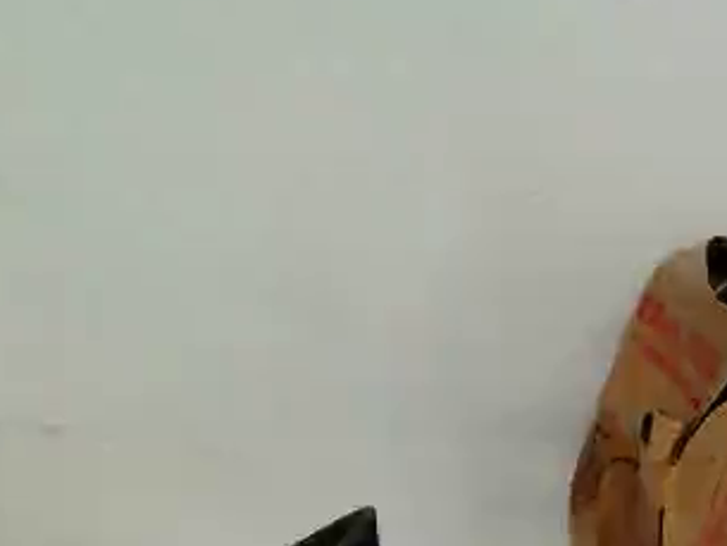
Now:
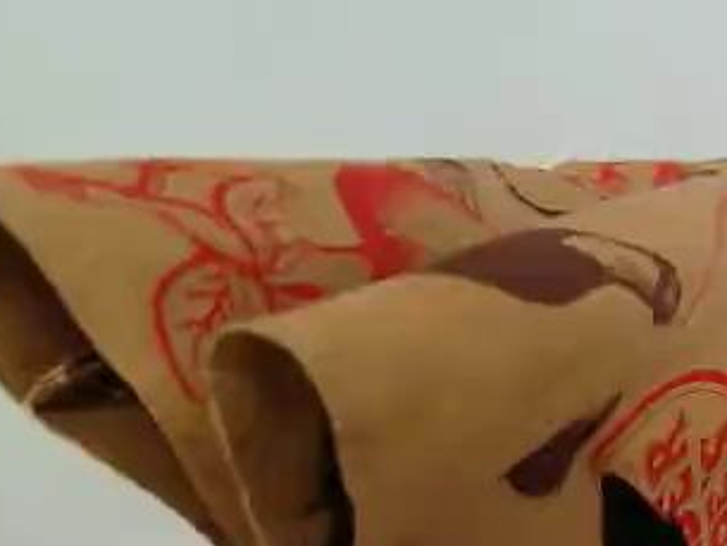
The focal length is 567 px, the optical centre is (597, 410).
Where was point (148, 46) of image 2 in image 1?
[97, 38]
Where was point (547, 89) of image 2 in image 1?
[570, 148]
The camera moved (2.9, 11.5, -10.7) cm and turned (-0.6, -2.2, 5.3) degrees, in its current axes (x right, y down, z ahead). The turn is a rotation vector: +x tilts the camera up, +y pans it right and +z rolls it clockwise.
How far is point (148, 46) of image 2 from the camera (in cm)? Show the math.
Same point in image 1: (97, 38)
Lens distortion: too large to triangulate
Depth ≈ 71.8 cm
